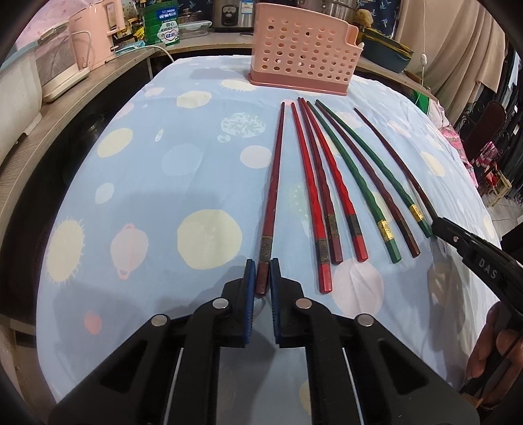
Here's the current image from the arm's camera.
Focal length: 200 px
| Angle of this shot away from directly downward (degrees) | 31 |
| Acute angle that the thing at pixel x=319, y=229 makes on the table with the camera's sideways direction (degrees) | 86 |
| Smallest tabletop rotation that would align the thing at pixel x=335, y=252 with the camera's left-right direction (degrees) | 85 |
